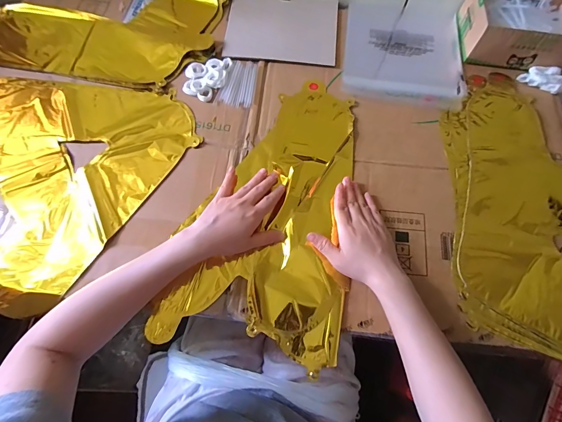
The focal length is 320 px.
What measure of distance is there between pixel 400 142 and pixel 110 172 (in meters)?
0.448

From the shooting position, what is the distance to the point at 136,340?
2.893 feet

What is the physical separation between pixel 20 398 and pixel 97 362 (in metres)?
0.769

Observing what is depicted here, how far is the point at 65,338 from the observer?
341 millimetres

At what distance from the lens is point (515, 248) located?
1.433 feet

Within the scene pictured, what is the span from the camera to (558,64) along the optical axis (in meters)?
0.533

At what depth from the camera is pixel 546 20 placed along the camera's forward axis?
0.533 metres

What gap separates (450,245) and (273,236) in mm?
251

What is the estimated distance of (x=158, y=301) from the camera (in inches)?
16.21

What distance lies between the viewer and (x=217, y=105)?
0.523 metres

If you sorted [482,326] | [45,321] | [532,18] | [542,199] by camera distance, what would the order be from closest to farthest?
[45,321]
[482,326]
[542,199]
[532,18]

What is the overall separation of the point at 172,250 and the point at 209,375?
0.283 meters

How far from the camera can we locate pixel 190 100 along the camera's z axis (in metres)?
0.523

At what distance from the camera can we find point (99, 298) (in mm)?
353

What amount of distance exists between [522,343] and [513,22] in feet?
1.682

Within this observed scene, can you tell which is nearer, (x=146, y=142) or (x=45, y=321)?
(x=45, y=321)

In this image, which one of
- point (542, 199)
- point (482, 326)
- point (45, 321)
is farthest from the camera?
point (542, 199)

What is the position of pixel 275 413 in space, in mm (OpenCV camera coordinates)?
(-8, 293, 458)

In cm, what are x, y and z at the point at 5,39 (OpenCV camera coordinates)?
(-52.6, -32.6, 60.3)

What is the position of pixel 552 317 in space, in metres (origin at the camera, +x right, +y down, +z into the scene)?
(0.358, 0.140, 0.417)

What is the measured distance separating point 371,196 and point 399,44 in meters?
0.314

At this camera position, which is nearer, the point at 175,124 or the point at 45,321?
the point at 45,321

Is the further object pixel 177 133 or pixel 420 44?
pixel 420 44
